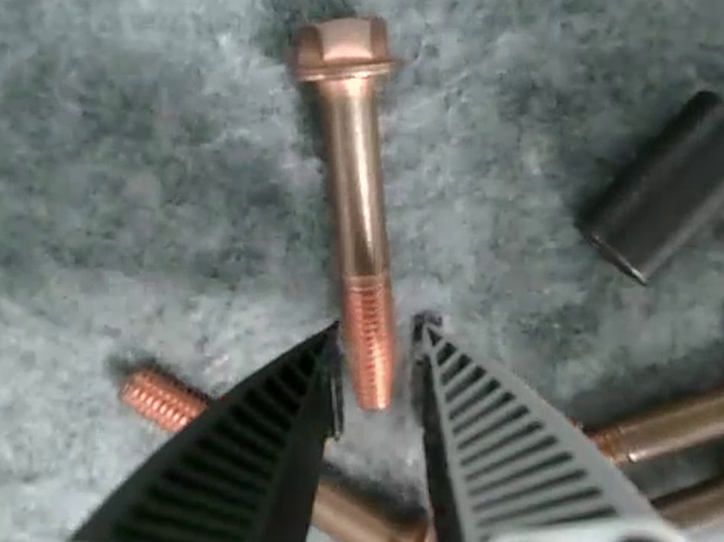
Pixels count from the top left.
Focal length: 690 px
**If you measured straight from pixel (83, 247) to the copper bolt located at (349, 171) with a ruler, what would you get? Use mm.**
Straight line: 53 mm.

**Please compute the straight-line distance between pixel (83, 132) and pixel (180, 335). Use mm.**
About 41 mm.

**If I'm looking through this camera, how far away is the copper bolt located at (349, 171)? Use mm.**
About 119 mm.

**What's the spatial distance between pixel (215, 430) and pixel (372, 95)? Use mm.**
Around 60 mm.

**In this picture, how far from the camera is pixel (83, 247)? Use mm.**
Pixel (83, 247) sits about 131 mm away.

